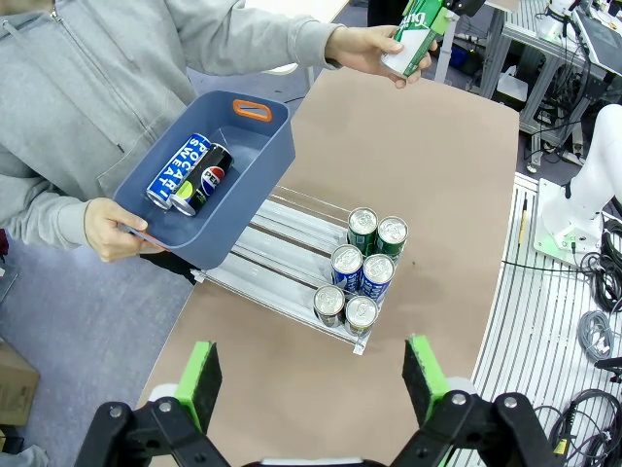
Which is closest to the camera between the black can @ (206, 178) and the spot at pixel (13, 252)? black can @ (206, 178)
The spot at pixel (291, 263) vs the blue-and-white can @ (178, 170): is the first one nearer the camera? Yes or no? no
How much extra distance from the camera does the spot at pixel (519, 34) have compared with the spot at pixel (180, 17) in centimeters? Number only. 71.9
What is the distance between the camera and the spot at pixel (539, 356) in centimeters? Number only. 70.5
i need the depth for the spot at pixel (284, 232)
I need it in centimeters. Number only. 74.9
So how far away from us is the spot at pixel (342, 144) in this picture in centimeters? Number only. 84.5
